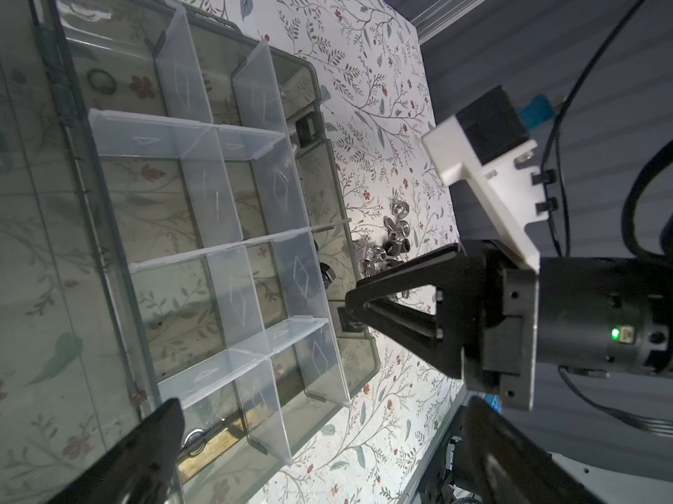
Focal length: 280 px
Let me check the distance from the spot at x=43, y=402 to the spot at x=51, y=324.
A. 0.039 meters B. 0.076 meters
A.
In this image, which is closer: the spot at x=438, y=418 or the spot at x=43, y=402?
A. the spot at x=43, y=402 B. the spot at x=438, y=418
A.
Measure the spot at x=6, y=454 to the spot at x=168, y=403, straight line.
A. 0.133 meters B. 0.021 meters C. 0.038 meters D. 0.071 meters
A.
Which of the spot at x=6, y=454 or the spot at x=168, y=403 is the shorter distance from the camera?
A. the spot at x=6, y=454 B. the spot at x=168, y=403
B.
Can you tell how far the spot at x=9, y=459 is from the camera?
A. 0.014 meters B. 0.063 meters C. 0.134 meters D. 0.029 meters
C.
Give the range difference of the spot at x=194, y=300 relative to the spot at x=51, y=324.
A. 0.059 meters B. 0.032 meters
A.
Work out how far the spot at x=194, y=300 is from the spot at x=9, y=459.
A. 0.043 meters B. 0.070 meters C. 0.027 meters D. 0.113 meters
D.
